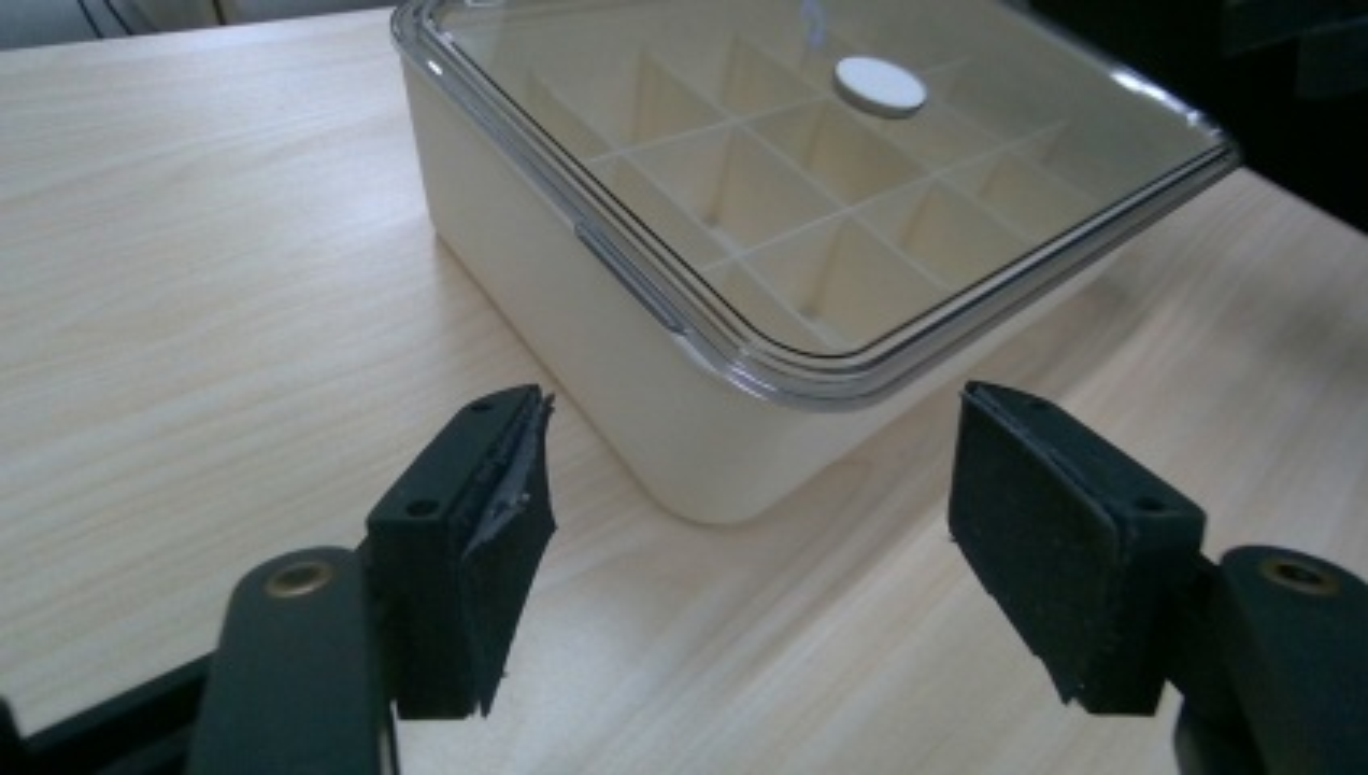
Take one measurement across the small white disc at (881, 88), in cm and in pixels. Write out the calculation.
Physical size ≈ 3.4 cm
Edges: (835, 70), (922, 104)
Size in pixels = √((922 - 835)² + (104 - 70)²) = 93 px
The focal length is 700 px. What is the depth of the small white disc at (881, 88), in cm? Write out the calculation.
Distance from the camera = focal length · physical size / size in pixels = 700 · 3.4 / 93 = 25.6 cm
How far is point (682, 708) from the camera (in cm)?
18.5
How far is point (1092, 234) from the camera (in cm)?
21.8
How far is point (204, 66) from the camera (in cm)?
32.3
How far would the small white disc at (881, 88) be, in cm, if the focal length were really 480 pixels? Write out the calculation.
Distance from the camera = focal length · physical size / size in pixels = 480 · 3.4 / 93 = 17.5 cm
